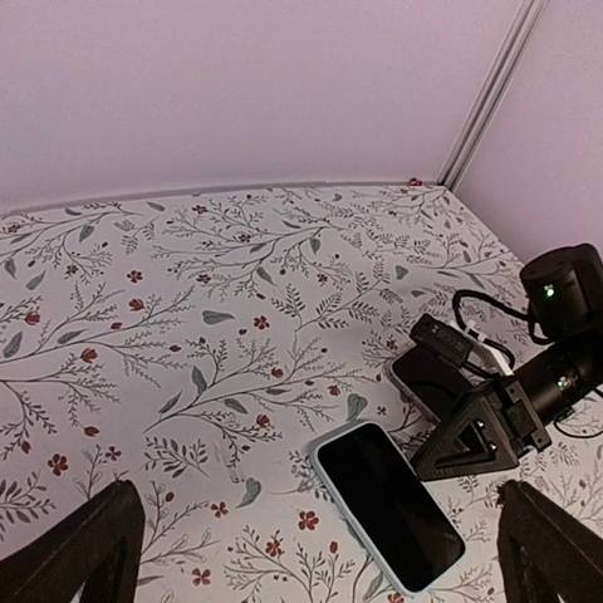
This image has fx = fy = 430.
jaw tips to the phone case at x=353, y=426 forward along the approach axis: 8.6 inches
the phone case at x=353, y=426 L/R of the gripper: right
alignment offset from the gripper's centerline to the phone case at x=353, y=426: right by 1.2 inches, then down by 6.9 inches
